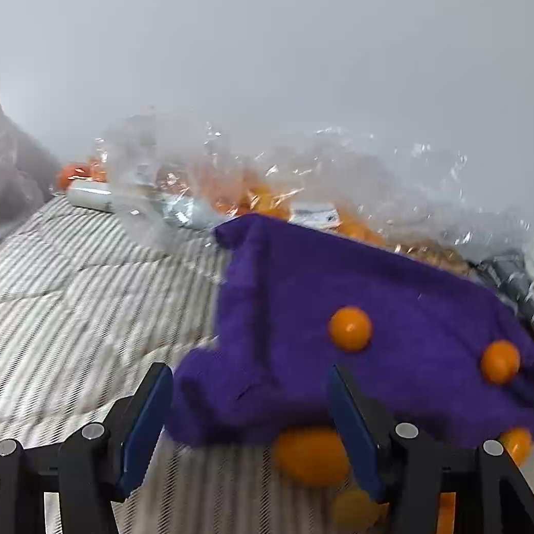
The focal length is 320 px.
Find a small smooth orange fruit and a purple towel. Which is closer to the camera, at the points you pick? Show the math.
Small smooth orange fruit: at (350, 327), depth ≈ 21.2 cm
Purple towel: at (290, 276), depth ≈ 28.1 cm
Depths: 21.2 < 28.1
Closer: small smooth orange fruit
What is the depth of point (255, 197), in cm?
36.4
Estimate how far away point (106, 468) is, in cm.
6.1
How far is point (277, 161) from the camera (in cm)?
37.5
